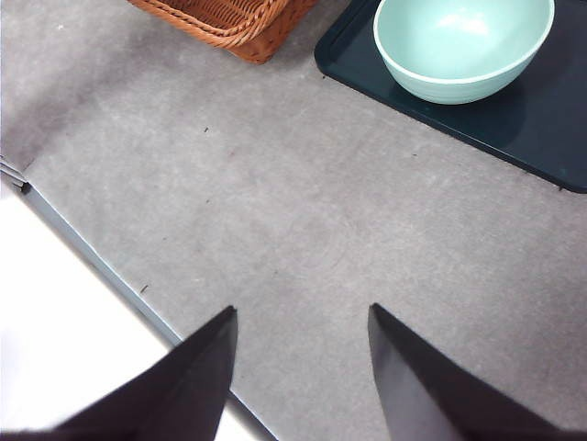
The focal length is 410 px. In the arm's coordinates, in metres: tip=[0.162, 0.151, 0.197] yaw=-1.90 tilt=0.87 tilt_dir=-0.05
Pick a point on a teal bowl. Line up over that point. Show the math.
Teal bowl: pixel (451, 50)
Where the gripper would land: (384, 377)
Offset right in the picture ≈ 0.079 m
Offset up in the picture ≈ 0.253 m
Picture right, in the arm's axes = (cos(yaw), sin(yaw)) = (cos(-1.90), sin(-1.90)) = (-0.323, -0.946)
Picture up, in the arm's axes = (-sin(yaw), cos(yaw)) = (0.946, -0.323)
Move = offset right × picture right + offset up × picture up = 0.079 × (-0.323, -0.946) + 0.253 × (0.946, -0.323) = (0.214, -0.156) m
Target = tip + move = (0.162, 0.151) + (0.214, -0.156) = (0.376, -0.005) m
Length of the move = √(0.214² + (-0.156)²) = 0.265 m
Lined up to begin with (within 0.02 m)? 0.265 ≥ 0.02, so no
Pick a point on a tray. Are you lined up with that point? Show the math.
Tray: pixel (530, 124)
Where the gripper would land: (384, 377)
Offset right in the picture ≈ 0.123 m
Offset up in the picture ≈ 0.172 m
Picture right, in the arm's axes = (cos(yaw), sin(yaw)) = (cos(-1.90), sin(-1.90)) = (-0.323, -0.946)
Picture up, in the arm's axes = (-sin(yaw), cos(yaw)) = (0.946, -0.323)
Move = offset right × picture right + offset up × picture up = 0.123 × (-0.323, -0.946) + 0.172 × (0.946, -0.323) = (0.123, -0.172) m
Target = tip + move = (0.162, 0.151) + (0.123, -0.172) = (0.285, -0.021) m
Length of the move = √(0.123² + (-0.172)²) = 0.211 m
Lined up (within 0.02 m)? 0.211 ≥ 0.02, so no
